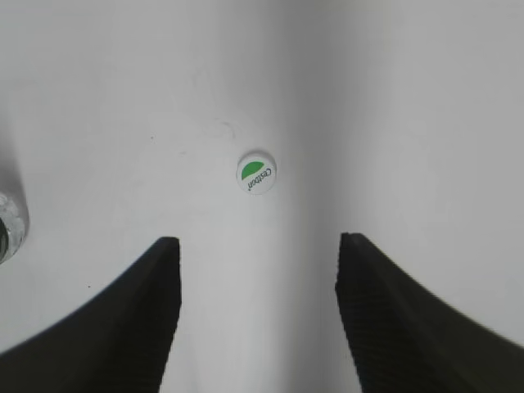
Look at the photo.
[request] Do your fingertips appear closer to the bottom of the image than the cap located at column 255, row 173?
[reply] Yes.
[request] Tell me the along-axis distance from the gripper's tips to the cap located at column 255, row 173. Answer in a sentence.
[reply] Looking down the gripper's axis, the fingertips are behind the cap located at column 255, row 173 by 177 mm.
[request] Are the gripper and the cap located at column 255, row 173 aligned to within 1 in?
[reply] no
